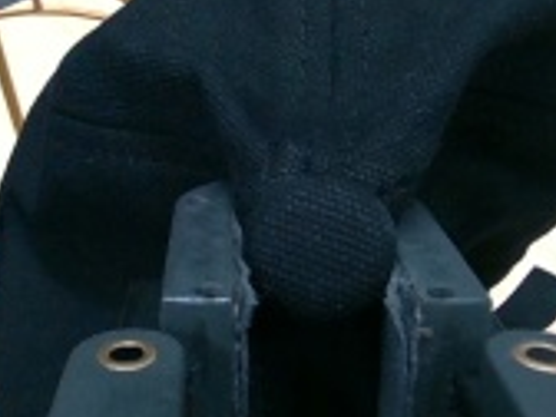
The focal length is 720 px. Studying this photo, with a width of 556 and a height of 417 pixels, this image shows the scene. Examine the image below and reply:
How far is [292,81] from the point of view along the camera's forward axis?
4.01 inches

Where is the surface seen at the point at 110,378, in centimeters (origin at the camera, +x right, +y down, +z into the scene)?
(-1.6, 1.6, 6.7)

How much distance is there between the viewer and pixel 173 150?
117 millimetres

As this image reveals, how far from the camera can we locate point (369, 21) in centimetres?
10.7

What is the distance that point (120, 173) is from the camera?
0.402 feet

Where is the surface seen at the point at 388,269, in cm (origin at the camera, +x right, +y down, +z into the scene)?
(1.3, 0.7, 8.8)

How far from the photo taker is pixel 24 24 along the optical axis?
0.64 m

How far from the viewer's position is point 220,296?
0.08 metres

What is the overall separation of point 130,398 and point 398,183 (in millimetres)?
46

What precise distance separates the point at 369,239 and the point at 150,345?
0.03 meters

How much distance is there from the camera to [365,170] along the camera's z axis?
9.4 cm

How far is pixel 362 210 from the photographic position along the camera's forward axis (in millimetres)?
89

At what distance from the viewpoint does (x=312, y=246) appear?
8.8 centimetres

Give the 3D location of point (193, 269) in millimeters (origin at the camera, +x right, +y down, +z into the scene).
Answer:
(-10, 7, 84)

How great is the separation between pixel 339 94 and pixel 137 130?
1.45 inches
